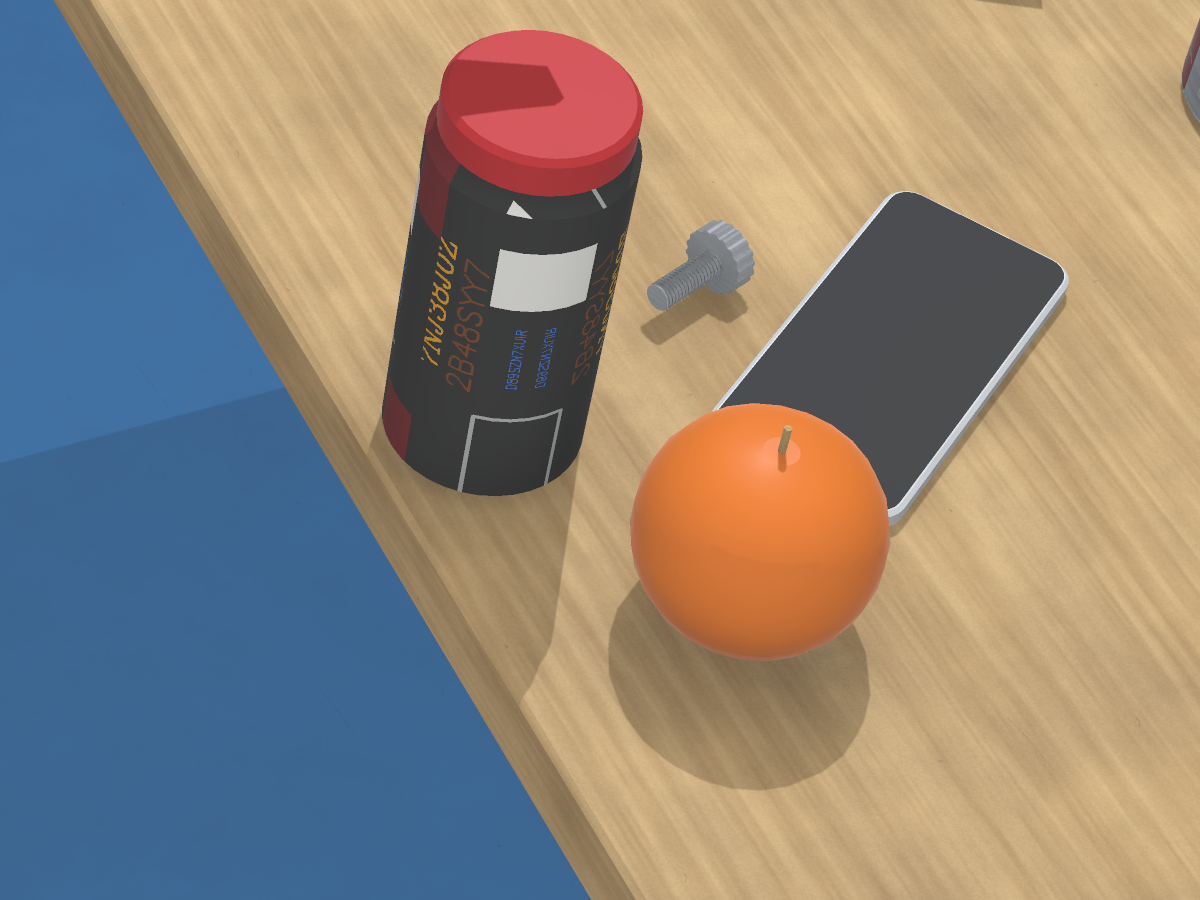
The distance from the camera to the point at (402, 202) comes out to 1.25 m.
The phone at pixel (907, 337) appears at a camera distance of 1.23 m.
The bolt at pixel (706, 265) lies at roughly 1.23 m from the camera.
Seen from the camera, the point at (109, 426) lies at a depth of 2.32 m.
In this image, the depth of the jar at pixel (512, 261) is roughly 1.08 m.
